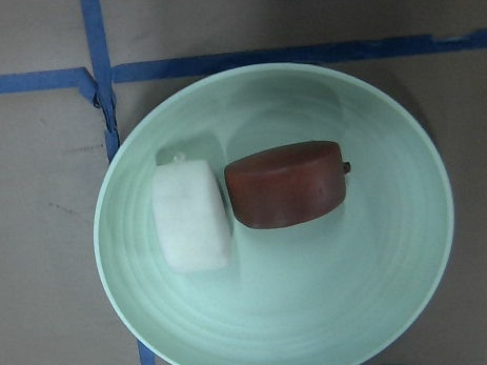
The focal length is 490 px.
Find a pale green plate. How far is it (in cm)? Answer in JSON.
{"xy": [312, 297], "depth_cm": 30.6}
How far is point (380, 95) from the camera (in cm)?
23.9
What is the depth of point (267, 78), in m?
0.240
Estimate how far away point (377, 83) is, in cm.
25.7
